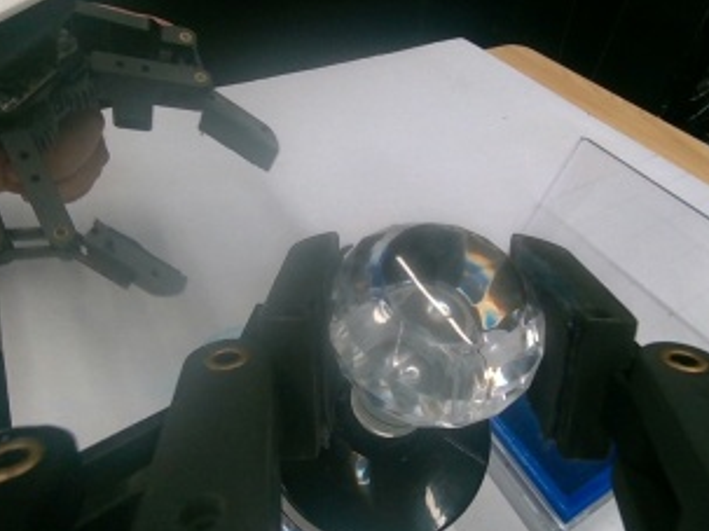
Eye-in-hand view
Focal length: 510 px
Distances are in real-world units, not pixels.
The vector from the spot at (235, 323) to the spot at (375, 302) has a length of 22.3 centimeters.
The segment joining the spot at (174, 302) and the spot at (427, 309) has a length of 25.0 centimeters.
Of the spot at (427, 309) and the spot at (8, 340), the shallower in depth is the spot at (427, 309).
